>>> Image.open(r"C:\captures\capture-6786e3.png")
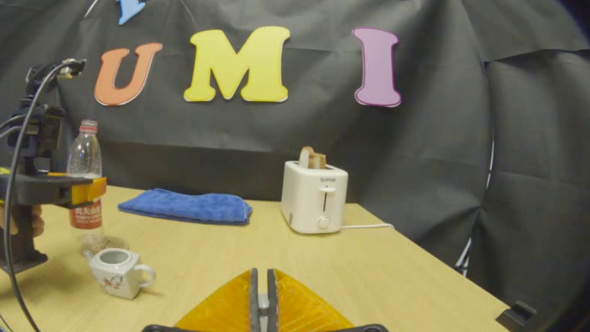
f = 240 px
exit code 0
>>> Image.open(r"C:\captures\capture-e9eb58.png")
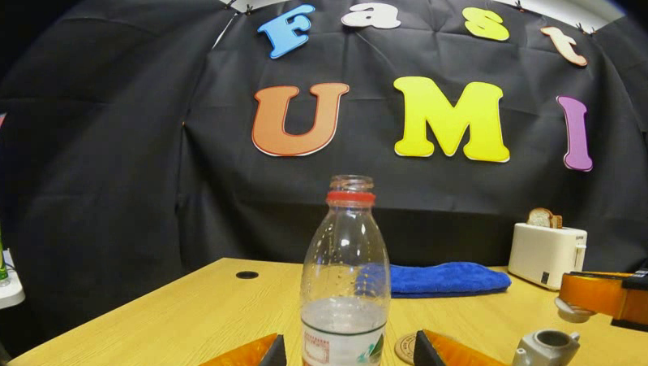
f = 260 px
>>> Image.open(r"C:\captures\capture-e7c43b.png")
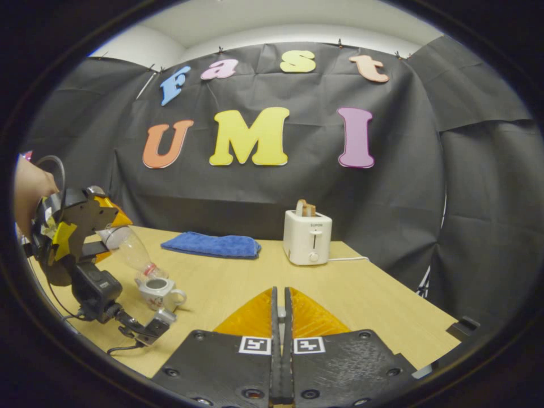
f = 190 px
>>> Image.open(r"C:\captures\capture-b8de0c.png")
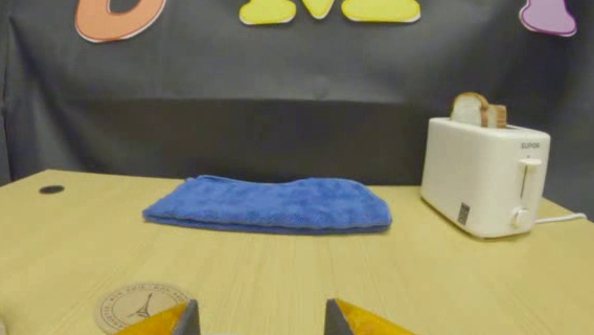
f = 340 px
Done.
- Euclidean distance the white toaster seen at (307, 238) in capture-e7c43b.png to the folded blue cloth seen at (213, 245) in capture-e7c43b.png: 345 millimeters.
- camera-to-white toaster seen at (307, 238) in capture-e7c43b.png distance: 524 millimeters.
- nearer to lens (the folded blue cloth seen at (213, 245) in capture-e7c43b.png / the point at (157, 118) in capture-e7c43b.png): The folded blue cloth seen at (213, 245) in capture-e7c43b.png.
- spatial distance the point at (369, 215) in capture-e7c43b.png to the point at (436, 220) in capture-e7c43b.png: 344 millimeters.
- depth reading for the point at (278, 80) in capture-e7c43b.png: 754 millimeters.
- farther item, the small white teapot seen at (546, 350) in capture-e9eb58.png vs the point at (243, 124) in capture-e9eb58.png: The point at (243, 124) in capture-e9eb58.png.
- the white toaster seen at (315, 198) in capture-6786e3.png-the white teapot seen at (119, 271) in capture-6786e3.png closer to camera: The white teapot.
